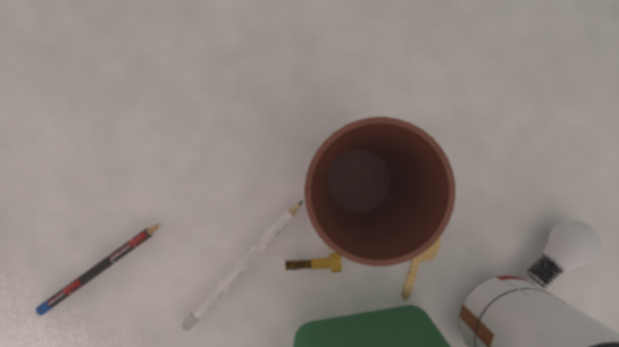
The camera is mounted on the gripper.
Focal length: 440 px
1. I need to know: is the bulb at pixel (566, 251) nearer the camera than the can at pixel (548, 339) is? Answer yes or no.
no
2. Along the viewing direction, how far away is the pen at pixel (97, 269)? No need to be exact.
31 centimeters
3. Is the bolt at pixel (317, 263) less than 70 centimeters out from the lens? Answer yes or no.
yes
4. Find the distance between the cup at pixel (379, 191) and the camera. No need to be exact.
31 centimeters
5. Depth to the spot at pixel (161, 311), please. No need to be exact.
32 centimeters
